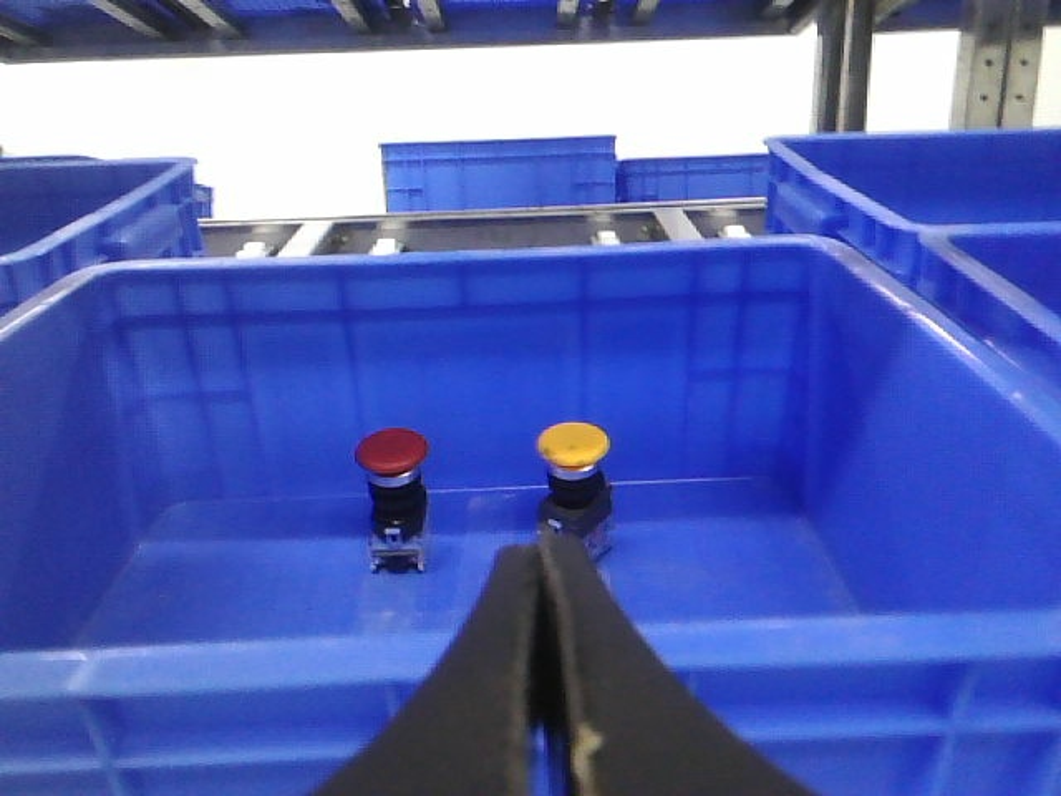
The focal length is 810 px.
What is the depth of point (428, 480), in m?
0.525
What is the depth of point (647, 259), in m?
0.465
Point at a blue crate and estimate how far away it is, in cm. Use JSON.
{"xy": [929, 640], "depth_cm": 18.5}
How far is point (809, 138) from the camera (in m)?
0.756
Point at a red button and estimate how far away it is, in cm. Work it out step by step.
Pixel: (395, 453)
Endpoints: (355, 452), (428, 452)
Size in the image = 428 - 355 = 73 px
True size ≈ 3.9 cm
Distance from the camera = focal length × true size / size in the image = 810 × 3.9 / 73 = 43.3 cm
